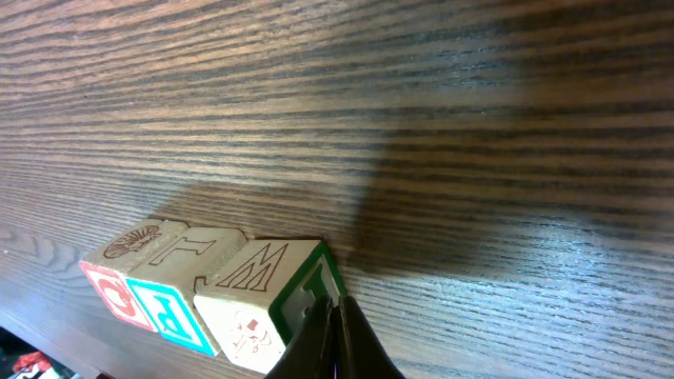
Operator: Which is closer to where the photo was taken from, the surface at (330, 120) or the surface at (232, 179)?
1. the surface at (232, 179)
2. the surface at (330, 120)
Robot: 2. the surface at (330, 120)
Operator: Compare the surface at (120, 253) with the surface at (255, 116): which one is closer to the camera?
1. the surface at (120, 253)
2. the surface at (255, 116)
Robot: 2. the surface at (255, 116)
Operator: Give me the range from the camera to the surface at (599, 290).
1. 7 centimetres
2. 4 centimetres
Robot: 1. 7 centimetres
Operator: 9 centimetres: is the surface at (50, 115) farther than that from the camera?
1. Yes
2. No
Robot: 1. Yes
